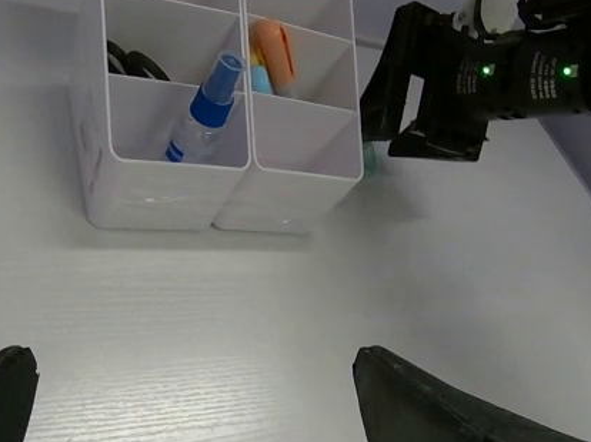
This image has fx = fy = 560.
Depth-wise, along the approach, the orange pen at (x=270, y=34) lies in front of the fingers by 28.0 centimetres.
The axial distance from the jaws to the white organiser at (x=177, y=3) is 28.1 centimetres.
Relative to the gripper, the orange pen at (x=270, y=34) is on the right.
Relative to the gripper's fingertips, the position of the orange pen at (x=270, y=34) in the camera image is higher.
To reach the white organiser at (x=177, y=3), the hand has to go left.
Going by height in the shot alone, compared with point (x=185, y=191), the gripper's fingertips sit lower.
